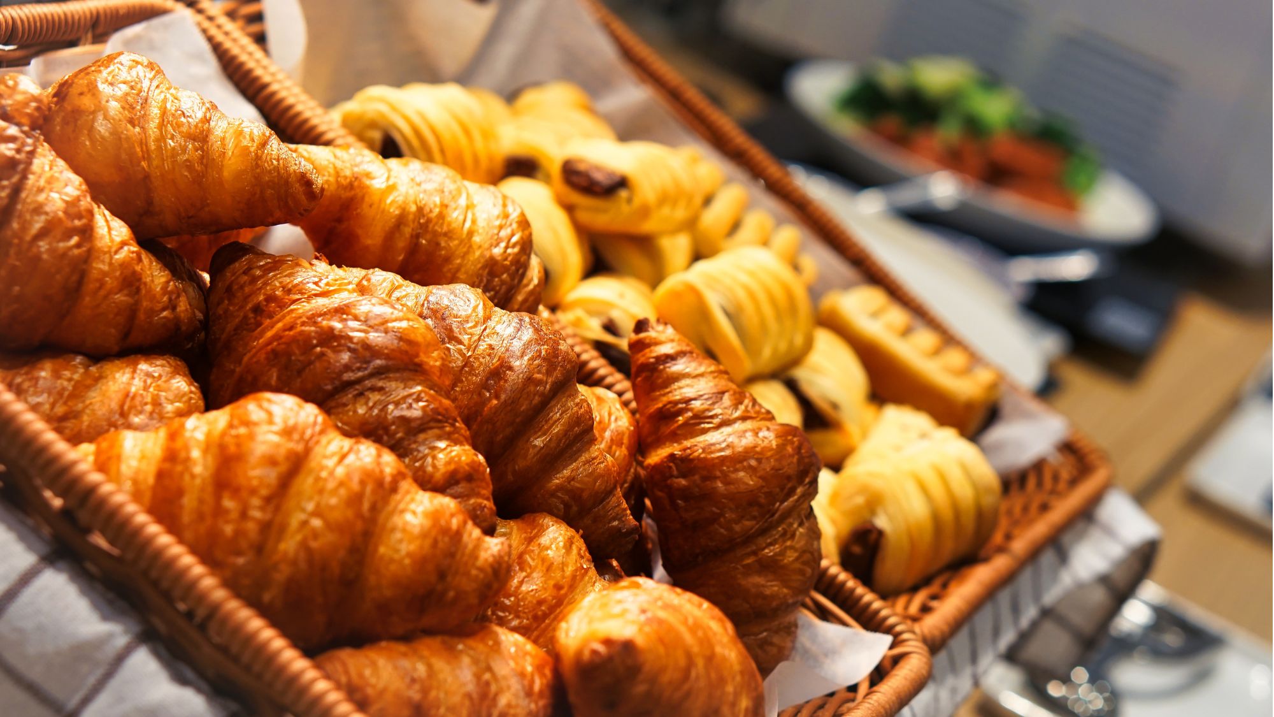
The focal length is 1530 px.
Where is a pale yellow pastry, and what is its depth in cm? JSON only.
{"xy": [911, 359], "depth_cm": 64.4}
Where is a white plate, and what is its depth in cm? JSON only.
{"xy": [985, 201], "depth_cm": 100.8}
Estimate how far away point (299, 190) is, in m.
0.444
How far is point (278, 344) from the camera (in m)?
0.415
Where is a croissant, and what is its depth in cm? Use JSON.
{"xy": [308, 519], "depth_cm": 38.8}
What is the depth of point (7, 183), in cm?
40.5
